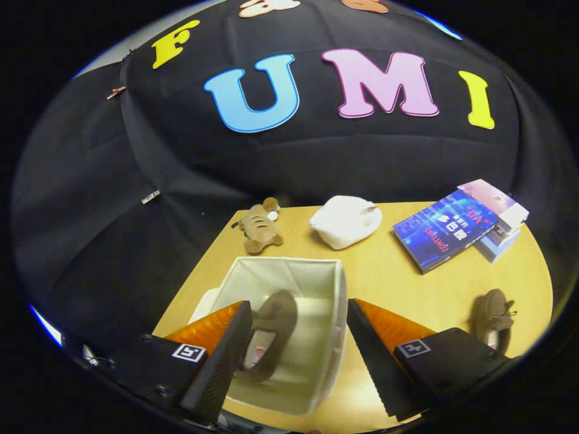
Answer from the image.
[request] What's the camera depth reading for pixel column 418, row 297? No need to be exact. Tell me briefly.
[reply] It's 318 mm away.
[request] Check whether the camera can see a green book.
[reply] Nope
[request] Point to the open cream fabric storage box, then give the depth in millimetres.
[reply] column 324, row 283, 316 mm
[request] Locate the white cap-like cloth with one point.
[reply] column 346, row 219
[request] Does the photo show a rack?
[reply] Nope
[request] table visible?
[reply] Yep
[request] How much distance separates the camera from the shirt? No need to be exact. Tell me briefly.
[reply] This photo doesn't show any shirt.
